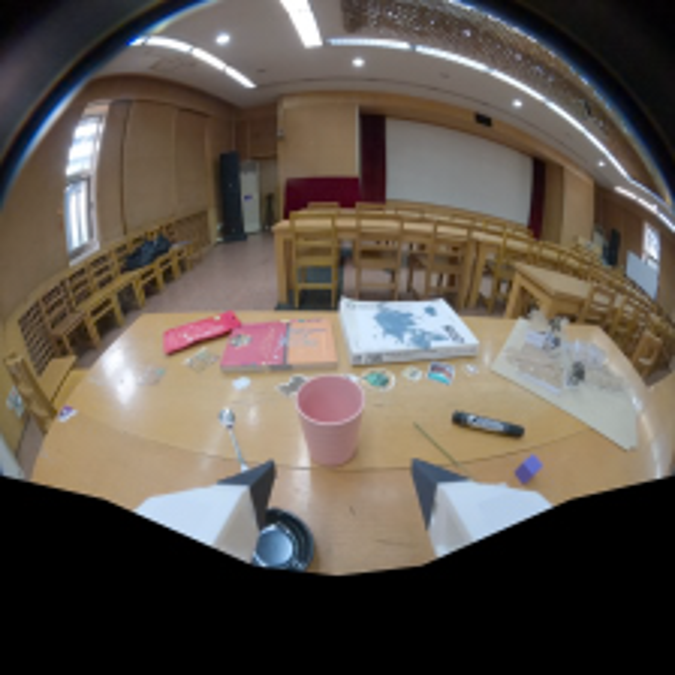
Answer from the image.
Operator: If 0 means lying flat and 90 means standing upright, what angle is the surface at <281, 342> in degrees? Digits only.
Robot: 1
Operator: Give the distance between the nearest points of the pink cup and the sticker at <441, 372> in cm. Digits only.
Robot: 19.3
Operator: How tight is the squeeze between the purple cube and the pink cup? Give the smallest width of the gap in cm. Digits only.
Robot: 23.1
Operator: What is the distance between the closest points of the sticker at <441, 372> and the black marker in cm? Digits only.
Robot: 9.4
